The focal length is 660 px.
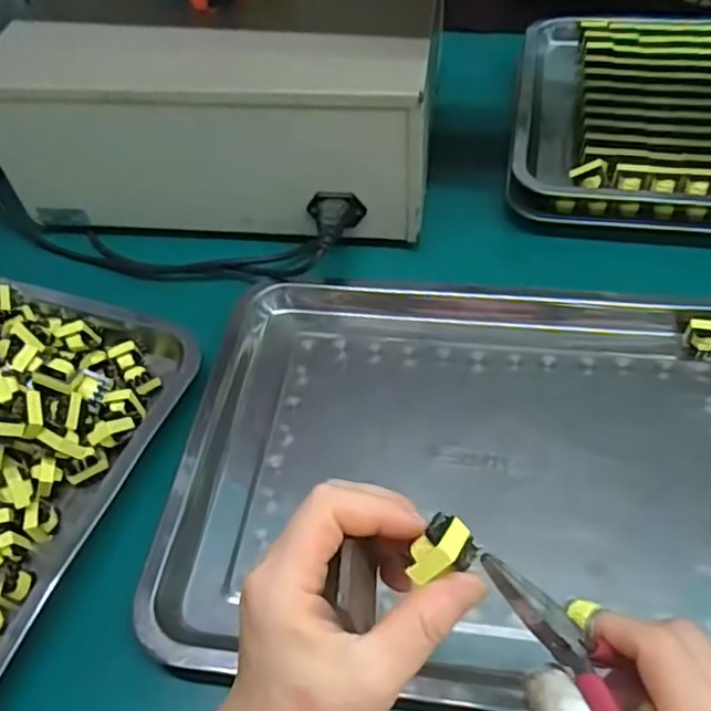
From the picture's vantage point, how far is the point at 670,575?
37.0 centimetres

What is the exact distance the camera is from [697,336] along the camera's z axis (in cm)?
45.6

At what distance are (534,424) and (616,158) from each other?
0.237 m

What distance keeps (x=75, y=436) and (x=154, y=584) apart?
114 millimetres

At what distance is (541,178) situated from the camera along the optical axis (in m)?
0.554

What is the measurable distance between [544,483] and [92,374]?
1.011 feet

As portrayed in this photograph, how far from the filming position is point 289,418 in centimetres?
45.0

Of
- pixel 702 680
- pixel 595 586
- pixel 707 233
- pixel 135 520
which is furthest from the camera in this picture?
pixel 707 233

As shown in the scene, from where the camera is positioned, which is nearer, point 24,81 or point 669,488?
point 669,488

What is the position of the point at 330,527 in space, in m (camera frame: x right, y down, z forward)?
(-0.009, 0.063, 0.234)

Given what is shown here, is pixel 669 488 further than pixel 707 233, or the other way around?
pixel 707 233

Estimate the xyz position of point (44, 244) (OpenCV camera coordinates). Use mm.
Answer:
(-281, -98, 604)

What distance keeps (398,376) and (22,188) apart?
1.153 feet

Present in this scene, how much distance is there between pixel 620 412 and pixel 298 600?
0.297 m

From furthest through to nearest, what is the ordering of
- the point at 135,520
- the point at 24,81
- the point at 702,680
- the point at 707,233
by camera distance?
the point at 707,233 > the point at 24,81 > the point at 135,520 > the point at 702,680

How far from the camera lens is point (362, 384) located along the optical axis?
467mm

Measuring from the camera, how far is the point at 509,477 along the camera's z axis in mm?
414

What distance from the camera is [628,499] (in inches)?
15.86

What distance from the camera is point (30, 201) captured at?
561 mm

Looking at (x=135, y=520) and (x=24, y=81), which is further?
(x=24, y=81)

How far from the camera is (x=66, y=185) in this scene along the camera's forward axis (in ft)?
1.822

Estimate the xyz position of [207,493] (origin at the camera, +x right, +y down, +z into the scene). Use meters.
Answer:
(-0.093, 0.087, 0.407)

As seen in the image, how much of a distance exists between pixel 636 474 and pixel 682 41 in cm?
44.6
